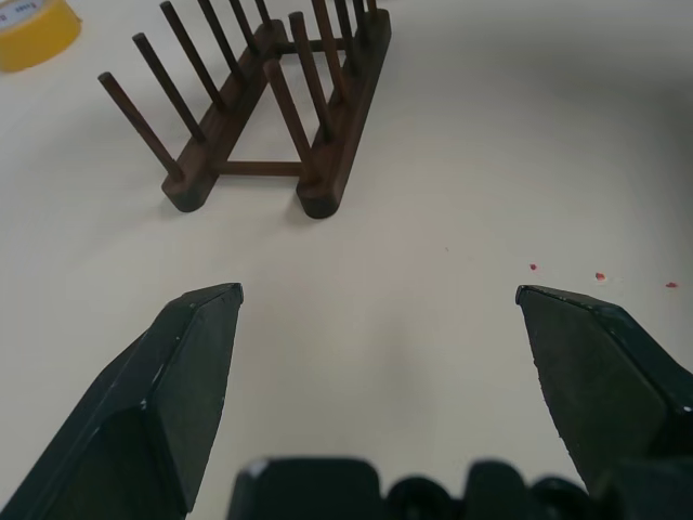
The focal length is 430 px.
Distance of the spot at pixel (428, 135) from the lens? -> Approximately 26.3cm.
How far back from the lens is the spot at pixel (409, 281)? -> Approximately 20.7cm.
Check whether the distance from the camera to the spot at pixel (303, 38) exceeds 40cm. True or false? -> False.
camera to the spot at pixel (676, 147) distance pls -> Approximately 22.1cm.
Tell me how far into the scene the spot at pixel (118, 238) sits, measured from the camera. -> Approximately 27.1cm.
The spot at pixel (329, 197) — depth? -> Approximately 23.6cm.
What depth does the camera see the spot at pixel (301, 23) at? -> Approximately 19.7cm.
Measure how far the spot at pixel (301, 23) and the spot at pixel (428, 135) are from each other. -> Approximately 10.3cm.
